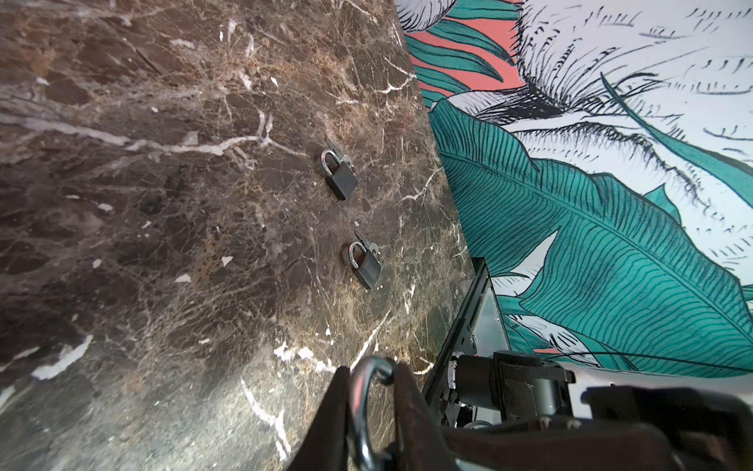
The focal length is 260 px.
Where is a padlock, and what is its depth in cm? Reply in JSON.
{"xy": [341, 180], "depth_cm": 28.4}
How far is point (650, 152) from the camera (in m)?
0.433
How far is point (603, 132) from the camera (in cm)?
45.6
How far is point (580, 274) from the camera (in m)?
0.546
